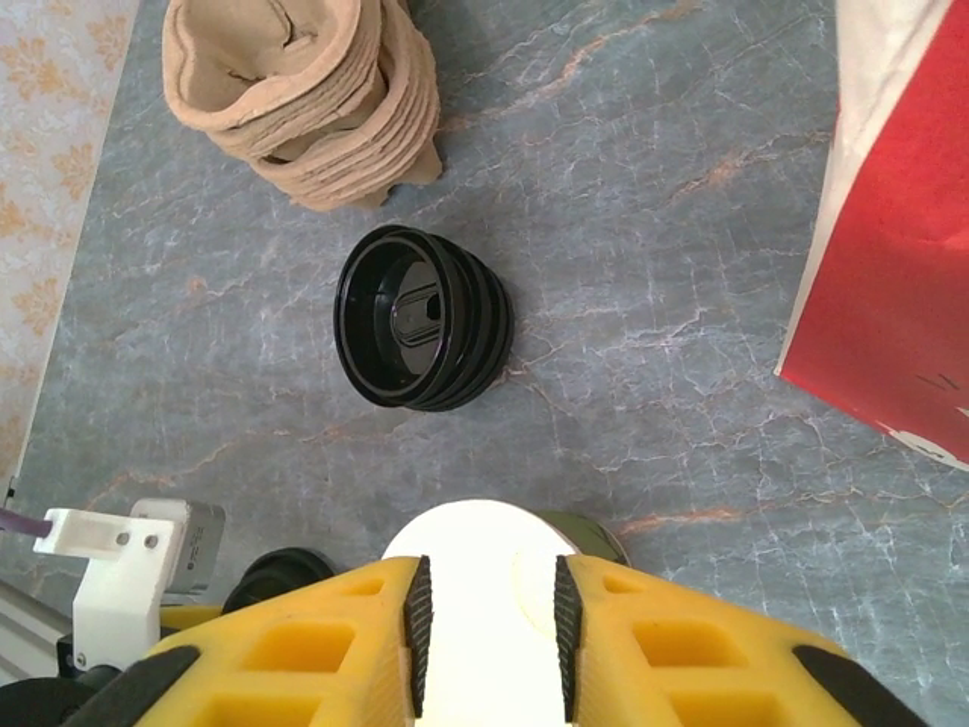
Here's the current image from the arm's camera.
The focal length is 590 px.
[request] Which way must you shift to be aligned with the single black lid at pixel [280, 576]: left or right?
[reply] Left, no doubt.
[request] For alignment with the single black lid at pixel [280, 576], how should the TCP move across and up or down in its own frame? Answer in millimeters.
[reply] Move the gripper 124 mm left and 195 mm down.
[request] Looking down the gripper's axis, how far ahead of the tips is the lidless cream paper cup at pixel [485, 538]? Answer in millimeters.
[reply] That'd be 86 mm.
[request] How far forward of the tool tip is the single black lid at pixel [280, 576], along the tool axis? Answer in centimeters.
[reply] 18.7 cm more.
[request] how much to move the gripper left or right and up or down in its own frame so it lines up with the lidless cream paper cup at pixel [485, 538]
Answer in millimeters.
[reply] Go 2 mm left and 71 mm down.
